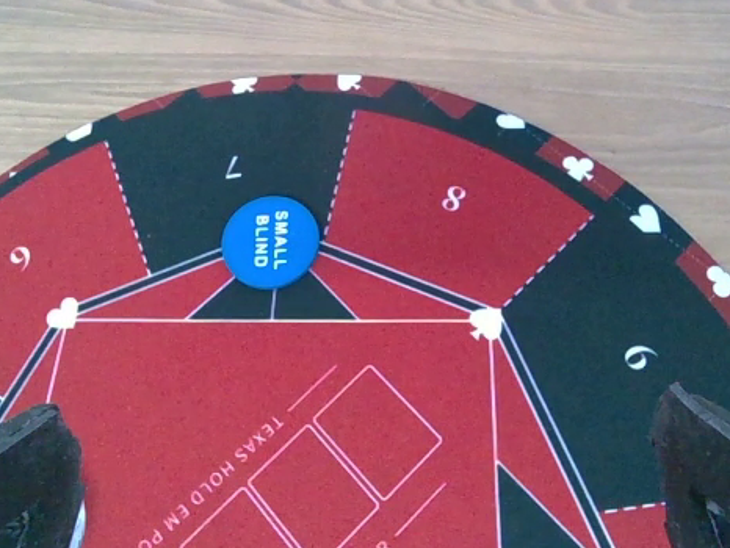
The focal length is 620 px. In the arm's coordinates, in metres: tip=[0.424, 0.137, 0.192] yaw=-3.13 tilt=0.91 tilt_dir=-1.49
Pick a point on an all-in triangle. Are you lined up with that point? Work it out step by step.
All-in triangle: pixel (525, 453)
Spot straight below the gripper: (403, 488)
Gap right in the image: about 0.051 m
Gap up in the image: about 0.013 m
Image right, in the arm's axes = (cos(yaw), sin(yaw)) = (cos(-3.13), sin(-3.13)) = (-1.000, -0.012)
Image up, in the arm's axes = (-sin(yaw), cos(yaw)) = (0.012, -1.000)
Move = gap right * image right + gap up * image up = 0.051 * (-1.000, -0.012) + 0.013 * (0.012, -1.000) = (-0.051, -0.014) m
Goal = tip + move = (0.424, 0.137) + (-0.051, -0.014) = (0.373, 0.123) m
Distance to move = sqrt((-0.051)^2 + (-0.014)^2) = 0.053 m
Lined up (within 0.02 m)? 0.053 >= 0.02, so no
